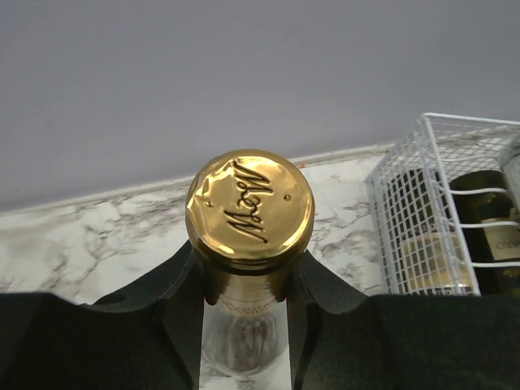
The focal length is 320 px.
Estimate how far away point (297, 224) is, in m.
0.088
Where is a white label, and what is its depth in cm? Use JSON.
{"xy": [502, 237], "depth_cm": 36.5}
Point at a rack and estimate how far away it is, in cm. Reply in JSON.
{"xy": [425, 257], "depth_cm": 32.7}
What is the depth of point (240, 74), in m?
0.304
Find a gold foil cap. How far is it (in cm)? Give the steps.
Location: (249, 202)
Opposite edges: (186, 211), (314, 211)
Size in pixels = 314 - 186 = 128 px
Real size ≈ 3.6 cm
Distance from the camera = focal length × real size / size in pixels = 320 × 3.6 / 128 = 9.0 cm
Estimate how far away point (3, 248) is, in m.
0.358
